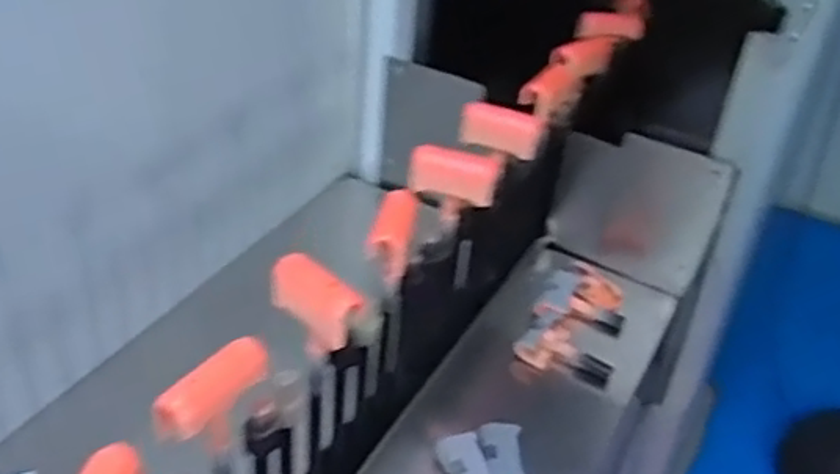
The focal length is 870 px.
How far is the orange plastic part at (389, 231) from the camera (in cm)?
75.5
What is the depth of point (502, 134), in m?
0.909
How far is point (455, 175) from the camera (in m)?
0.824
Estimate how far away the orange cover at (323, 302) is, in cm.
66.2
